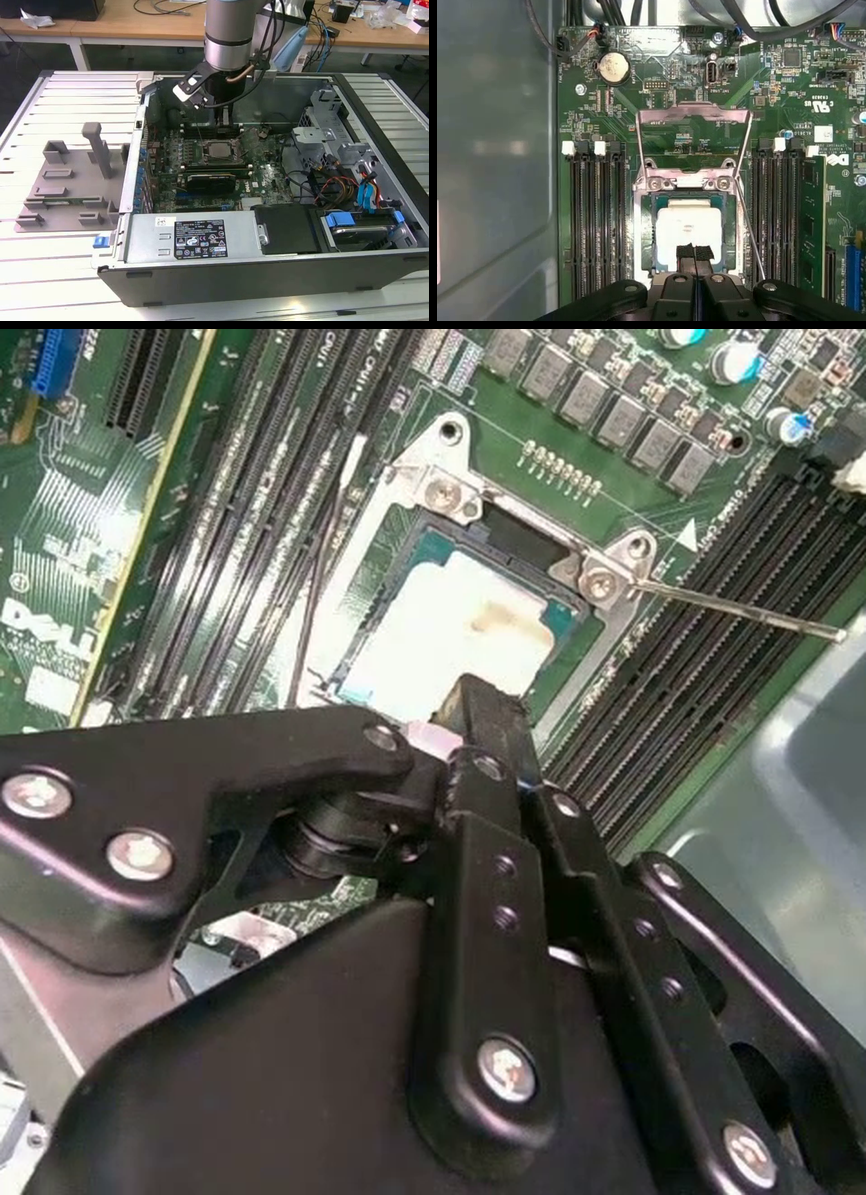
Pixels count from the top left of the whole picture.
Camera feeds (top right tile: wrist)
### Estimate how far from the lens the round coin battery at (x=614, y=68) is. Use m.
0.200 m

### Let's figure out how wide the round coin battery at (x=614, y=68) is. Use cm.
2.0 cm

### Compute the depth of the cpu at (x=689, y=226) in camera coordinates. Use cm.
20.1 cm

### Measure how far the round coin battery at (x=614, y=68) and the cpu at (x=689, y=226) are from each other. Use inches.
4.7 in

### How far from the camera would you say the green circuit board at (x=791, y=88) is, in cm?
20.8 cm

